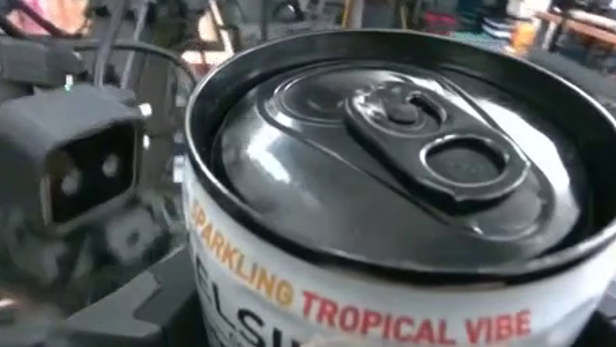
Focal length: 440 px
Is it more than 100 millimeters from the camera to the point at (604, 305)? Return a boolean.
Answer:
False
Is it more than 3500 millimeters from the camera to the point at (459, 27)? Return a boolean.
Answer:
True
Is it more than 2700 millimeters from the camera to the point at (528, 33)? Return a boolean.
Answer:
True
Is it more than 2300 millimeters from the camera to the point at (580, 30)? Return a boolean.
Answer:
True
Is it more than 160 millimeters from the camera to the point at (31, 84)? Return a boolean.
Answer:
True
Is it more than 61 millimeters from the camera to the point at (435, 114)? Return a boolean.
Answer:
True
